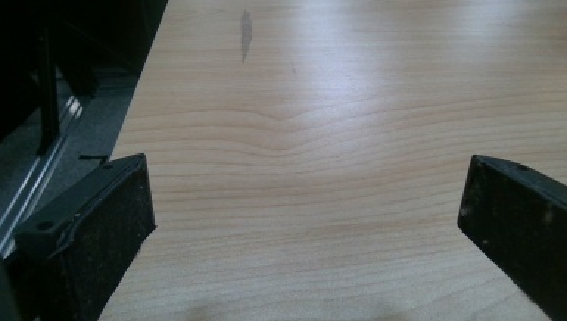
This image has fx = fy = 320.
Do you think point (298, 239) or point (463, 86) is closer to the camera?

point (298, 239)

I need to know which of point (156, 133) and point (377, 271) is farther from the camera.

point (156, 133)

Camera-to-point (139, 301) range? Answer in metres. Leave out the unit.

0.128

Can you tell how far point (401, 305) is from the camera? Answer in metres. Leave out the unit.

0.129

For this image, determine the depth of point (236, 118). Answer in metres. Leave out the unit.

0.208

